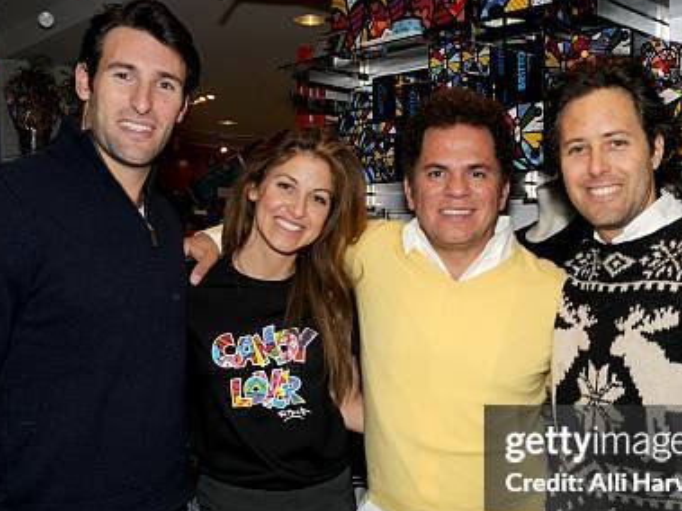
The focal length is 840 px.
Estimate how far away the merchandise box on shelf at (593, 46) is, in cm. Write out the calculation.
Edge pixels: (544, 62), (636, 36)
True size ≈ 29.8 cm
Size in the image = √((636 - 544)² + (62 - 36)²) = 96 px
Distance = focal length × true size / size in the image = 840 × 29.8 / 96 = 260.8 cm
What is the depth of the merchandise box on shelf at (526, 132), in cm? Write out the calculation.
Edge pixels: (525, 103), (532, 170)
True size ≈ 21.6 cm
Size in the image = √((532 - 525)² + (170 - 103)²) = 67 px
Distance = focal length × true size / size in the image = 840 × 21.6 / 67 = 270.8 cm
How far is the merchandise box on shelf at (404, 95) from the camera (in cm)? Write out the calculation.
Edge pixels: (371, 91), (431, 90)
True size ≈ 22.7 cm
Size in the image = √((431 - 371)² + (91 - 90)²) = 60 px
Distance = focal length × true size / size in the image = 840 × 22.7 / 60 = 317.8 cm
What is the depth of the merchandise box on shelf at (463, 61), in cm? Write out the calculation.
Edge pixels: (428, 65), (490, 65)
True size ≈ 22.1 cm
Size in the image = 490 - 428 = 62 px
Distance = focal length × true size / size in the image = 840 × 22.1 / 62 = 299.4 cm
